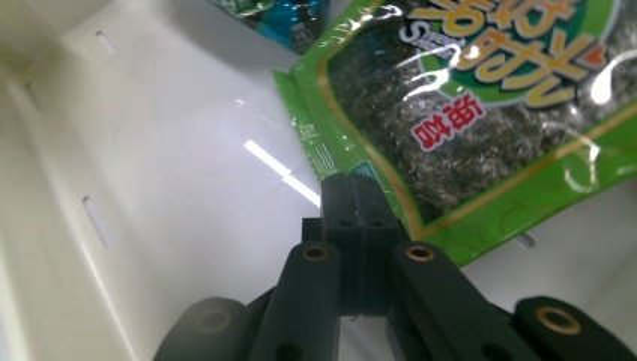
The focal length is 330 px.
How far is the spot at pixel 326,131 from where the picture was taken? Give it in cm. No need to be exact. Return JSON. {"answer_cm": 11}
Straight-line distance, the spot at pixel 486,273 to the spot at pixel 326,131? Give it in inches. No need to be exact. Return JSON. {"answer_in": 3}
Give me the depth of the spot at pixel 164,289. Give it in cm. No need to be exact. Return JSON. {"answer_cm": 13}
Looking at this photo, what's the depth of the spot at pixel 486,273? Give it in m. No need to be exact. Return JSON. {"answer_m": 0.10}
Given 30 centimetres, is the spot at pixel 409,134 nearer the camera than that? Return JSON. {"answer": true}
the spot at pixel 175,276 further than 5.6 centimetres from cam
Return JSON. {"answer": true}
